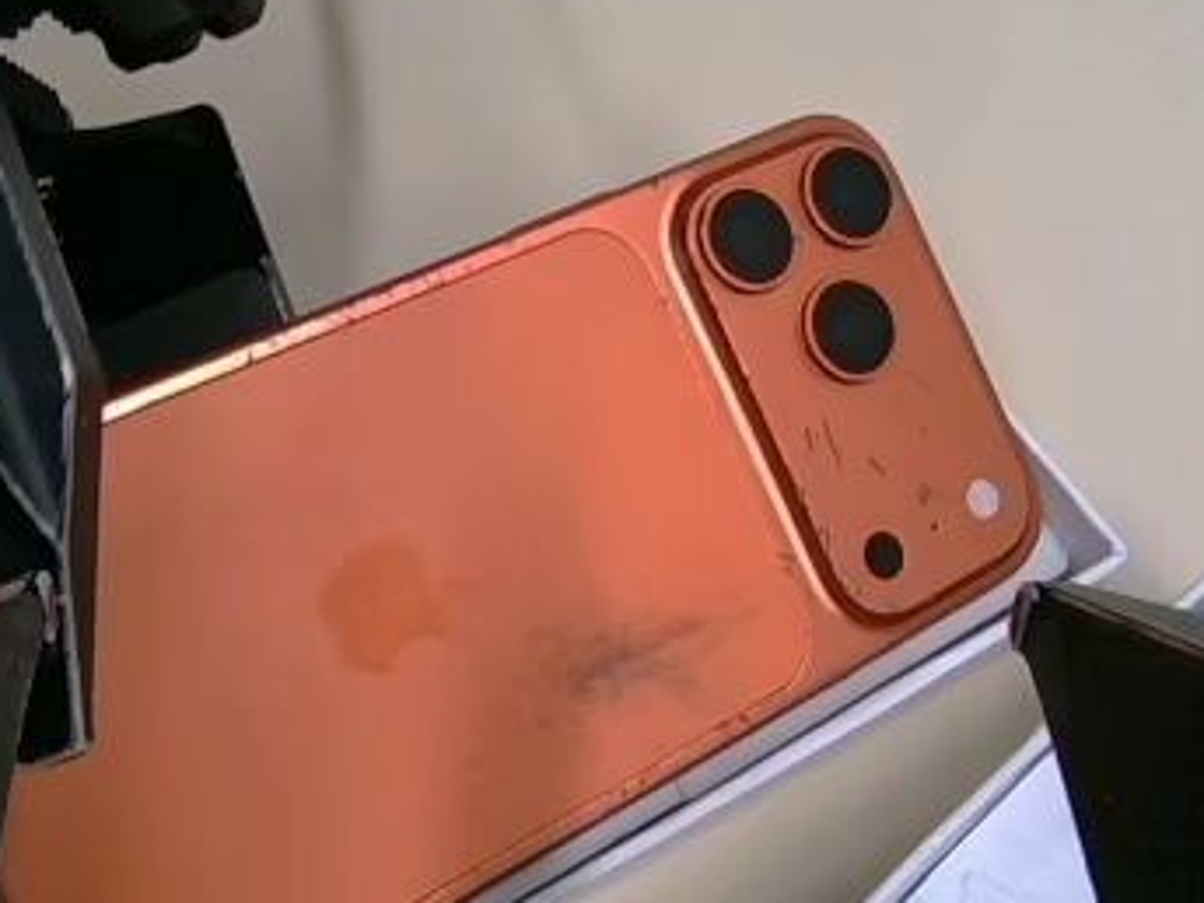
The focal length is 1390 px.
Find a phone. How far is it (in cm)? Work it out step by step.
Location: (544, 519)
Opposite edges: (315, 315), (592, 830)
Span in the image = sqrt((592 - 315)^2 + (830 - 315)^2) = 585 px
Physical span ≈ 8.3 cm
Depth = focal length * physical span / span in the image = 1390 * 8.3 / 585 = 19.7 cm
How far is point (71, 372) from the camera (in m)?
0.11
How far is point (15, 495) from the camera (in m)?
0.10
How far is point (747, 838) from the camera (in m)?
0.20
